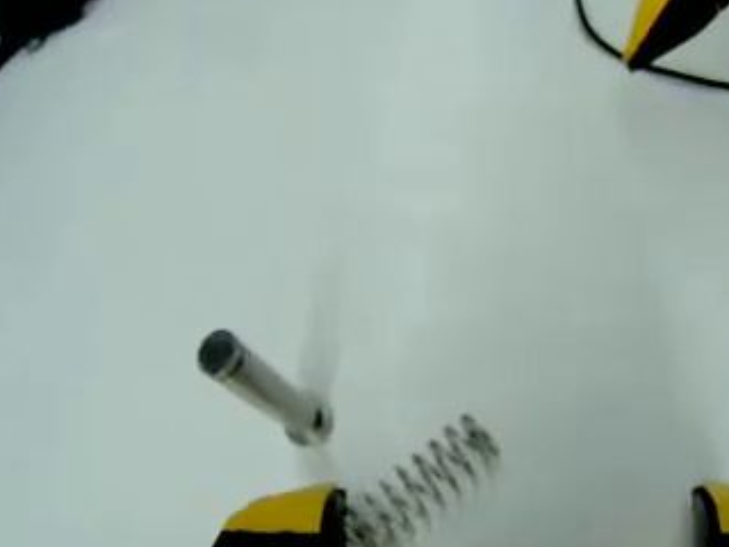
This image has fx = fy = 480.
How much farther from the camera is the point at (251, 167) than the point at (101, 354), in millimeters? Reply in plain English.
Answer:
The distance from the camera to the point at (251, 167) exceeds that to the point at (101, 354) by 36 mm.
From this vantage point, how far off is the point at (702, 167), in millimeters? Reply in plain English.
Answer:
The point at (702, 167) appears at a camera distance of 166 mm.
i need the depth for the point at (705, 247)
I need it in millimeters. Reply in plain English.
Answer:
The point at (705, 247) has a depth from the camera of 147 mm.
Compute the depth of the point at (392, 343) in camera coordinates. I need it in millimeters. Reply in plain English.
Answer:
Along the camera's viewing axis, the point at (392, 343) is 160 mm out.
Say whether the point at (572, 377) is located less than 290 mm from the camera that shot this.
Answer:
Yes
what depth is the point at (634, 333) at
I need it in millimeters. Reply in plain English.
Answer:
The range from the camera to the point at (634, 333) is 138 mm.
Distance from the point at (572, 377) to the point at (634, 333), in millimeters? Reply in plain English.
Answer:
The segment joining the point at (634, 333) and the point at (572, 377) has a length of 26 mm.
